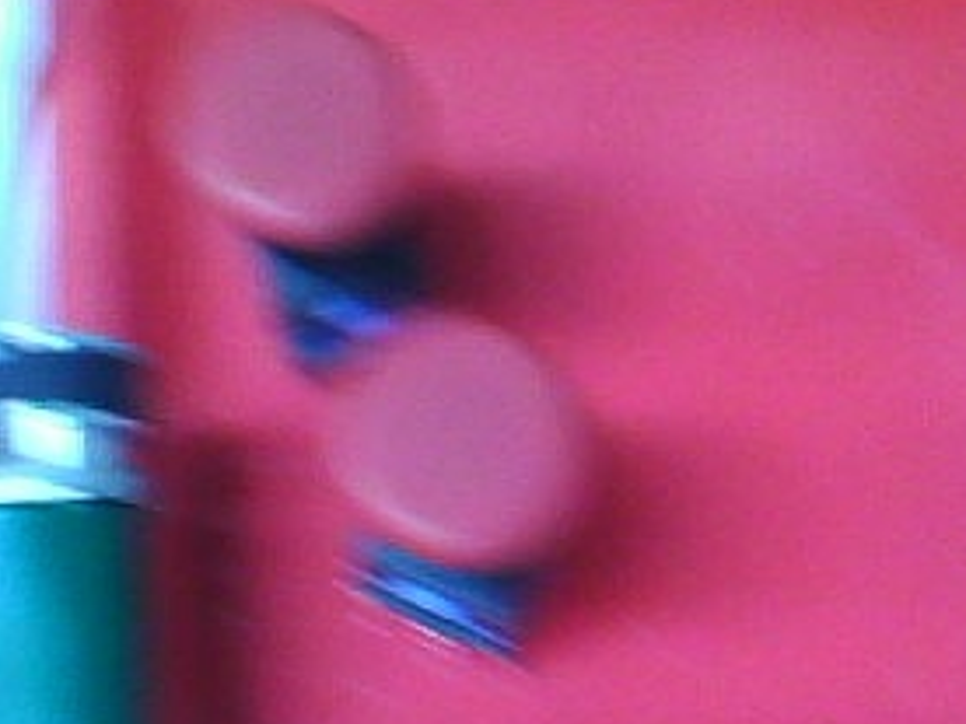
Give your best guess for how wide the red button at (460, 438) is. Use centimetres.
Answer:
I'd put it at 4.0 centimetres.
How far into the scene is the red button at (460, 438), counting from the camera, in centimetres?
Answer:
It's roughly 25.3 centimetres from the lens.
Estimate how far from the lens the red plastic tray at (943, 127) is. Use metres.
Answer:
Maybe 0.340 metres.
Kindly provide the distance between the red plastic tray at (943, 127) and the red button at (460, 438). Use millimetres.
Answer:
That's roughly 147 millimetres.
